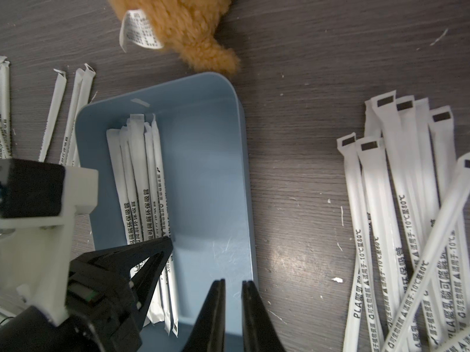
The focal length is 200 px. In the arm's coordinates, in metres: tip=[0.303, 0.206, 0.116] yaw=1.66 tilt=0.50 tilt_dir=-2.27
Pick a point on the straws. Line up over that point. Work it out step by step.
Straws: pixel (136, 182)
Going straight down, the gripper lands at: (278, 221)
Gap right in the image ≈ -0.163 m
Gap up in the image ≈ 0.028 m
Image right, in the arm's axes = (cos(yaw), sin(yaw)) = (cos(1.66), sin(1.66)) = (-0.089, 0.996)
Image up, in the arm's axes = (-sin(yaw), cos(yaw)) = (-0.996, -0.089)
Move = gap right × image right + gap up × image up = -0.163 × (-0.089, 0.996) + 0.028 × (-0.996, -0.089) = (-0.013, -0.165) m
Target = tip + move = (0.303, 0.206) + (-0.013, -0.165) = (0.290, 0.041) m
Length of the move = √((-0.013)² + (-0.165)²) = 0.166 m
Lined up before the move (within 0.02 m)? 0.166 ≥ 0.02, so no
